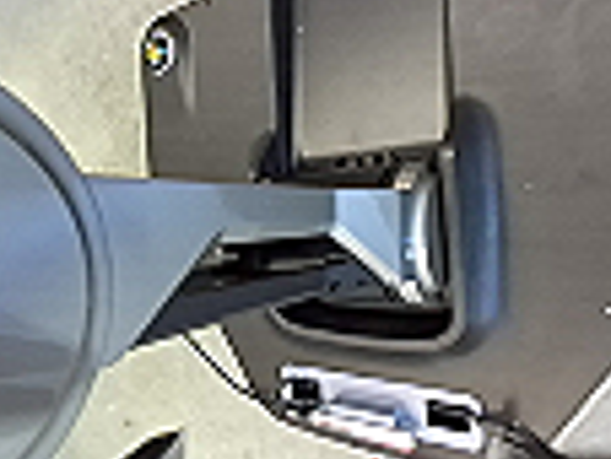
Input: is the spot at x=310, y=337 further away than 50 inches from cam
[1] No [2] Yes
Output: 1
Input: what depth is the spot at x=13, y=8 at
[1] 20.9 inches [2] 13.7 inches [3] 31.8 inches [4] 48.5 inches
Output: 4
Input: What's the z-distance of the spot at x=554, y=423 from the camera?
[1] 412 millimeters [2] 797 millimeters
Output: 1
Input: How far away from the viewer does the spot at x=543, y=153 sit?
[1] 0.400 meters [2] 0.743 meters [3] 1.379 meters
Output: 1
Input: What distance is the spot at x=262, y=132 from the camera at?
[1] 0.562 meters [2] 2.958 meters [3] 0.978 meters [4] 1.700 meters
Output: 1
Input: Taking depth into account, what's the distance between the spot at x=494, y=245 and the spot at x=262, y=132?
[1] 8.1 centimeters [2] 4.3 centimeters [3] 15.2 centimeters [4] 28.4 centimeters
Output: 4
